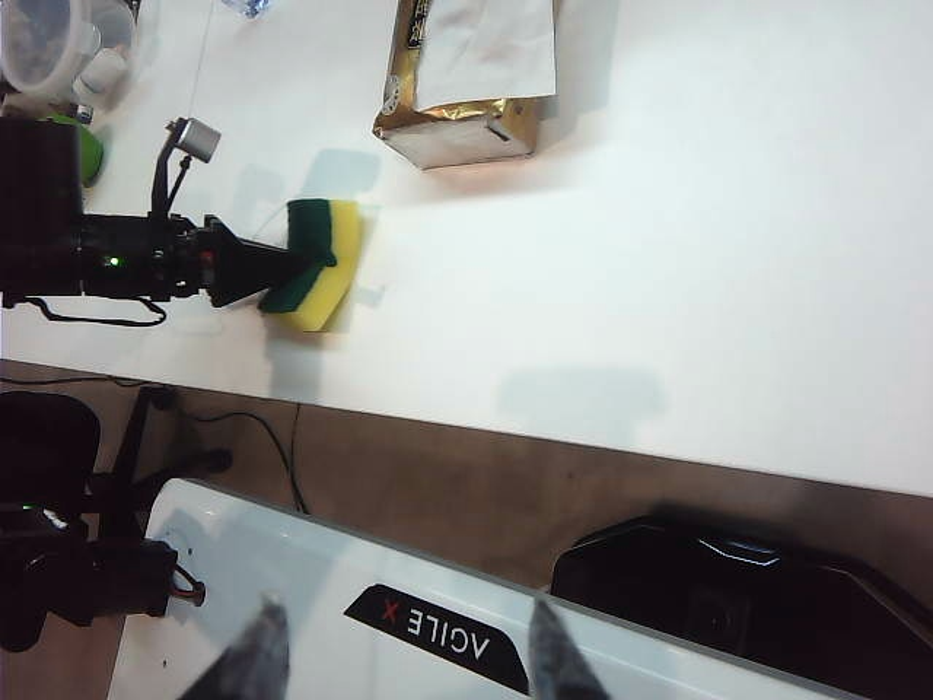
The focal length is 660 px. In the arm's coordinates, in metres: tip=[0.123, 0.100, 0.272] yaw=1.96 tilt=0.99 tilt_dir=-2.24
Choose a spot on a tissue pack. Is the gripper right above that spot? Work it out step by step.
Tissue pack: pixel (481, 130)
Going straight down, the gripper lands at: (806, 562)
Error right in the picture ≈ -0.144 m
Error up in the picture ≈ 0.243 m
Picture right, in the arm's axes = (cos(yaw), sin(yaw)) = (cos(1.96), sin(1.96)) = (-0.379, 0.925)
Picture up, in the arm's axes = (-sin(yaw), cos(yaw)) = (-0.925, -0.379)
Move = error right × picture right + error up × picture up = -0.144 × (-0.379, 0.925) + 0.243 × (-0.925, -0.379) = (-0.170, -0.225) m
Target = tip + move = (0.123, 0.100) + (-0.170, -0.225) = (-0.047, -0.125) m
Distance to move = √((-0.170)² + (-0.225)²) = 0.282 m
Lined up (within 0.02 m)? 0.282 ≥ 0.02, so no
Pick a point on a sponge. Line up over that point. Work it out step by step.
Sponge: pixel (322, 225)
Going straight down, the gripper lands at: (806, 562)
Error right in the picture ≈ -0.308 m
Error up in the picture ≈ 0.234 m
Picture right, in the arm's axes = (cos(yaw), sin(yaw)) = (cos(1.96), sin(1.96)) = (-0.379, 0.925)
Picture up, in the arm's axes = (-sin(yaw), cos(yaw)) = (-0.925, -0.379)
Move = error right × picture right + error up × picture up = -0.308 × (-0.379, 0.925) + 0.234 × (-0.925, -0.379) = (-0.100, -0.374) m
Target = tip + move = (0.123, 0.100) + (-0.100, -0.374) = (0.023, -0.274) m
Distance to move = √((-0.100)² + (-0.374)²) = 0.387 m
Lined up to begin with (within 0.02 m)? 0.387 ≥ 0.02, so no
